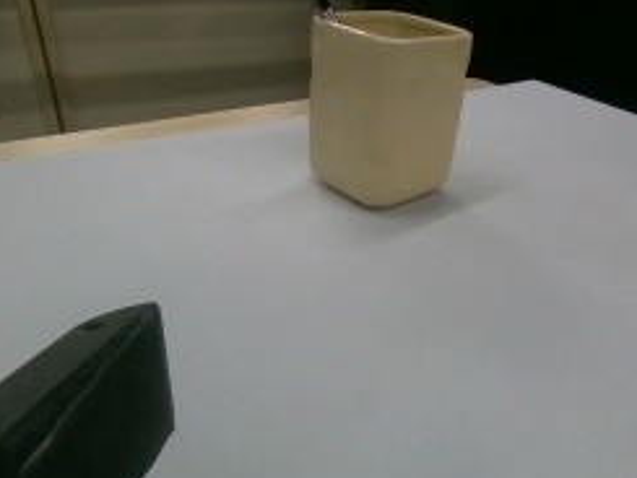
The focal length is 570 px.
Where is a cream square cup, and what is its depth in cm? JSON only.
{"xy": [388, 58], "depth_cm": 32.1}
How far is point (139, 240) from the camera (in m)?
0.325
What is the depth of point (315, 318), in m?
0.281
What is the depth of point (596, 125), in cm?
59.2
